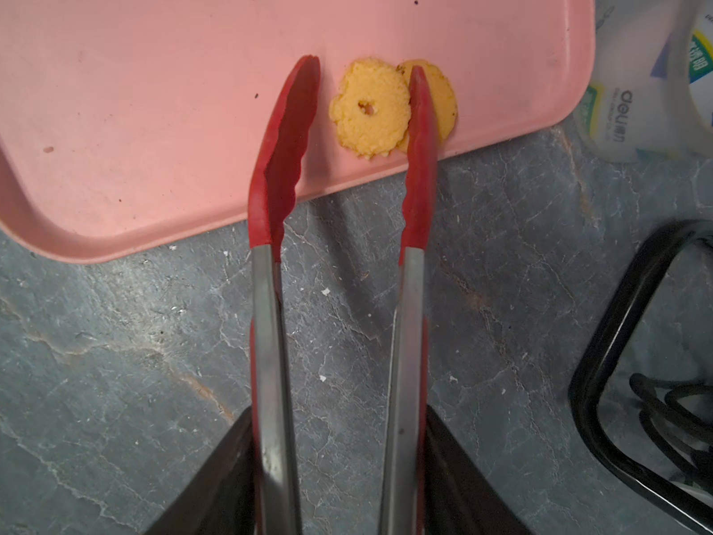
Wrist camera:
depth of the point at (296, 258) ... 16.7 cm
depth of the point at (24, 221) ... 12.1 cm
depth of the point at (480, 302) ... 21.0 cm
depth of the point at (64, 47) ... 11.6 cm
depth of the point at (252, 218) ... 9.2 cm
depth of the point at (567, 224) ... 21.7 cm
